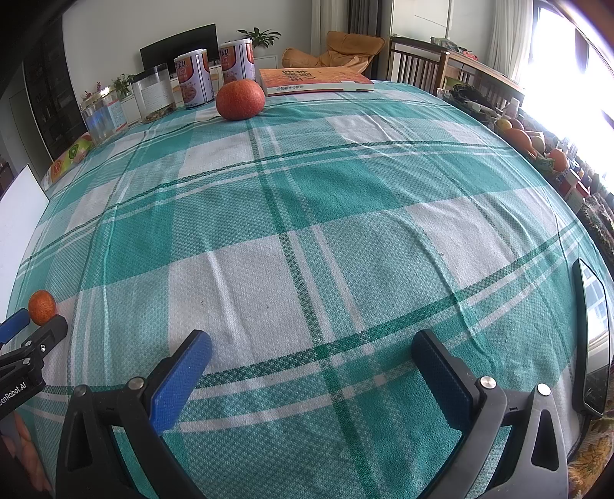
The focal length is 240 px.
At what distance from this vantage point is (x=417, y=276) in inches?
5.10

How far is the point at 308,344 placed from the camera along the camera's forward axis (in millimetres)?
109

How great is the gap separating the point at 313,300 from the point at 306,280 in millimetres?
13

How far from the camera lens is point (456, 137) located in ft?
0.837

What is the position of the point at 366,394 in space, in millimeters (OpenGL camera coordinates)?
(26, -60, -95)

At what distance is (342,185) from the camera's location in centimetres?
17.8

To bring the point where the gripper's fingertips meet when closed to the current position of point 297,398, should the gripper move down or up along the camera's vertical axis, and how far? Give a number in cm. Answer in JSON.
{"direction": "down", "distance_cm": 2.4}

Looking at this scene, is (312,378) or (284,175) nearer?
(312,378)

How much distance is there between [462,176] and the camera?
19.6 centimetres

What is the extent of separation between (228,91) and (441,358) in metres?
0.346

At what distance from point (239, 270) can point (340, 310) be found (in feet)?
0.204

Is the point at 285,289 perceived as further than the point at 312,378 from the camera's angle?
Yes

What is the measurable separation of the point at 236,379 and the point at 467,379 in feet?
0.323

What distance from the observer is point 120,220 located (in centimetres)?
16.4

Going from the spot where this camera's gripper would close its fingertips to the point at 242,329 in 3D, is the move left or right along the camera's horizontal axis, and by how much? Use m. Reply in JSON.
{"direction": "left", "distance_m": 0.036}

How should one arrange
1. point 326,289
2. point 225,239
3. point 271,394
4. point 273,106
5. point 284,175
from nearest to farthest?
point 271,394 → point 326,289 → point 225,239 → point 284,175 → point 273,106

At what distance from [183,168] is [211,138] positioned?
7.0cm

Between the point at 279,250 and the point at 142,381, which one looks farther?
the point at 279,250

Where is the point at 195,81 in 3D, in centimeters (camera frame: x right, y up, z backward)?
(-21.2, 33.7, -29.9)

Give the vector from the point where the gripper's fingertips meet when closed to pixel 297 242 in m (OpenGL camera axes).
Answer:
(-0.009, 0.049, -0.016)

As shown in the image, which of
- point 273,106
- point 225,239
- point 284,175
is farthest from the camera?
point 273,106

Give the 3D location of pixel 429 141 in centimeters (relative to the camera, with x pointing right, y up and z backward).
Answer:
(14.5, 15.0, -23.6)

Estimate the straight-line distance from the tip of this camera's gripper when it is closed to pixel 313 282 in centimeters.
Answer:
2.6

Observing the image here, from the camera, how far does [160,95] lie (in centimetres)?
30.3

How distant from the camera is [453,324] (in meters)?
0.112

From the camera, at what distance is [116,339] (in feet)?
0.339

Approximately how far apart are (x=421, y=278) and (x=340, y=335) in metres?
0.060
